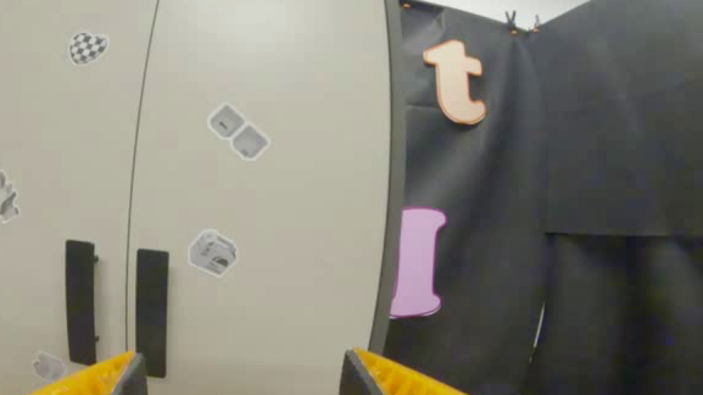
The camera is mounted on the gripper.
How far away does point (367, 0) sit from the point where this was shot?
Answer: 39.8 centimeters
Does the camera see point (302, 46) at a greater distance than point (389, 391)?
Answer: yes
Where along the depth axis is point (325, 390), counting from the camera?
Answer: 37.0 centimeters
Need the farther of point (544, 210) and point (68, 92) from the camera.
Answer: point (544, 210)
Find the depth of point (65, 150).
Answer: 30.6 centimeters
